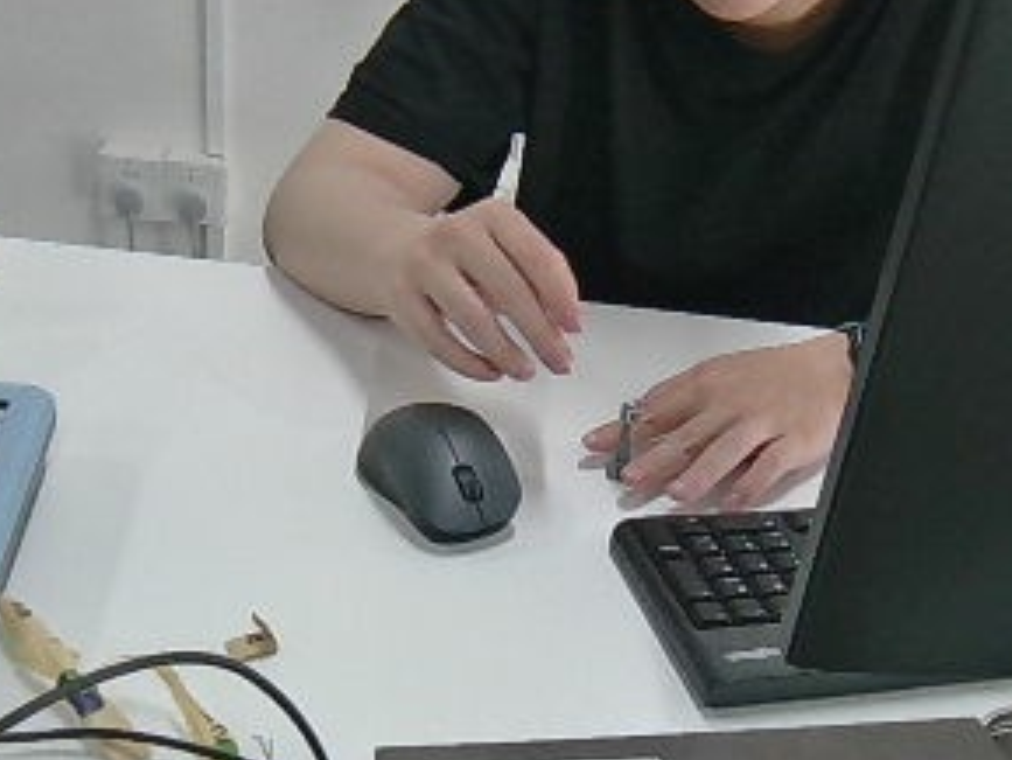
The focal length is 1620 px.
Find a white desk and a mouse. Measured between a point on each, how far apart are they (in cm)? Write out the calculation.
White desk: pixel (197, 618), depth ≈ 71.2 cm
Mouse: pixel (439, 467), depth ≈ 79.7 cm
Difference across the image ≈ 12.2 cm
Depth difference = 79.7 − 71.2 = 8.5 cm
Straight-line distance = √(difference across the image² + depth difference²) = √(12.2² + 8.5²) = 14.9 cm
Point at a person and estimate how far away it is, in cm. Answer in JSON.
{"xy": [660, 71], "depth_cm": 104.4}
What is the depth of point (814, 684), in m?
0.711
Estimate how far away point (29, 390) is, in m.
0.791
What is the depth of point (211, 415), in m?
0.868
